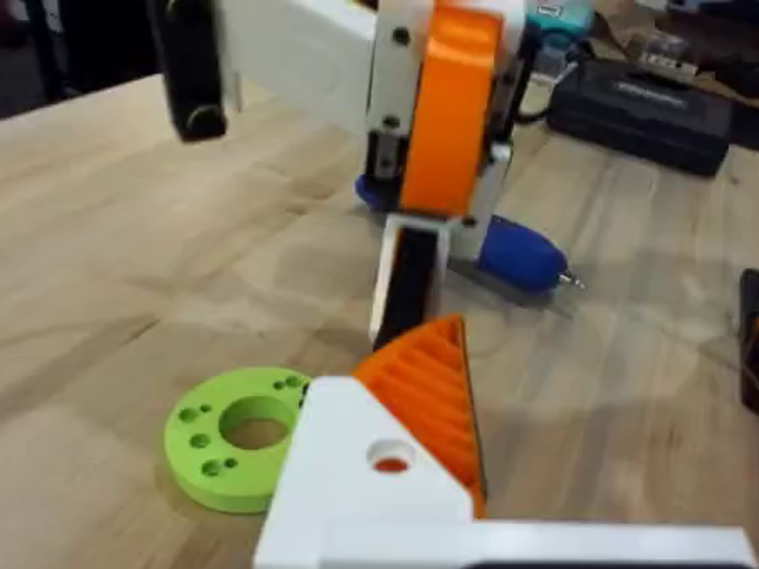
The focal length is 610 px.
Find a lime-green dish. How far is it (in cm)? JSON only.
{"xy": [239, 437], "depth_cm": 33.2}
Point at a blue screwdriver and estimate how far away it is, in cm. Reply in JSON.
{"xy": [516, 252], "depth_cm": 45.5}
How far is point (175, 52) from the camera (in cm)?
28.6
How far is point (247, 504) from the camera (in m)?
0.30
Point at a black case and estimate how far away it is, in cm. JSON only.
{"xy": [642, 108], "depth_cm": 71.2}
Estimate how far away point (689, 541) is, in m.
0.10
